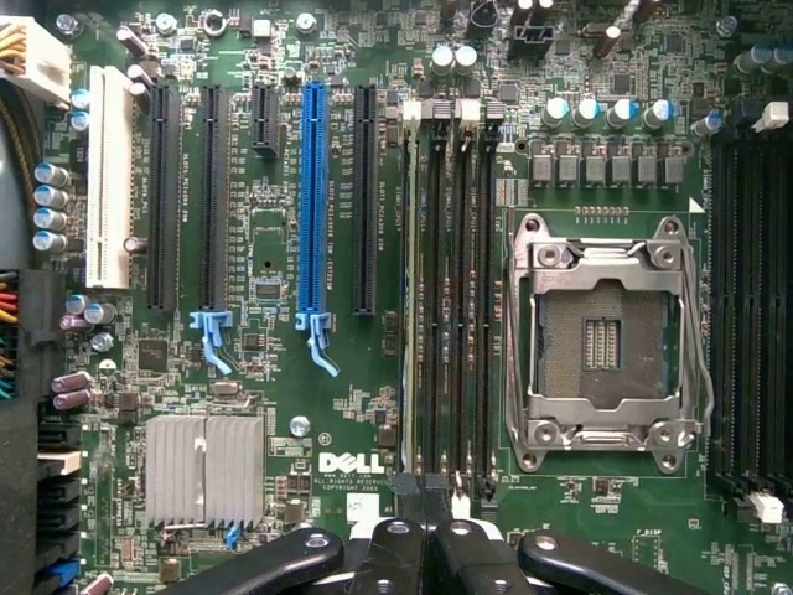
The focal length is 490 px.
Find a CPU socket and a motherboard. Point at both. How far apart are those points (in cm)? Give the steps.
CPU socket: pixel (604, 341), depth: about 19.4 cm
Motherboard: pixel (466, 242), depth: about 19.6 cm
Difference across the image: about 6.8 cm
Depth difference = 19.6 - 19.4 = 0.2 cm
Straight-line distance = sqrt(difference across the image^2 + depth difference^2) = sqrt(6.8^2 + 0.2^2) = 6.8 cm
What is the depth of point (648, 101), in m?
0.197
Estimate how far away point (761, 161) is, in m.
0.193
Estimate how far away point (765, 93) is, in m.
0.196
